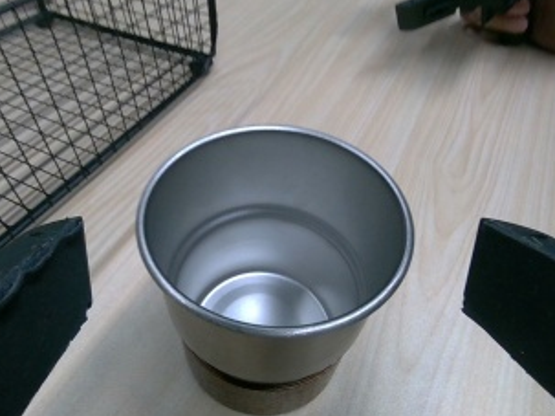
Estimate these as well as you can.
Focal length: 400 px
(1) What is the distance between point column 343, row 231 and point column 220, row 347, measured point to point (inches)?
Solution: It comes to 2.8 in.
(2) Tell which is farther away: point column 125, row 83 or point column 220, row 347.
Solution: My answer is point column 125, row 83.
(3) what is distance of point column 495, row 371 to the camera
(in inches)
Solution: Its depth is about 6.9 in.
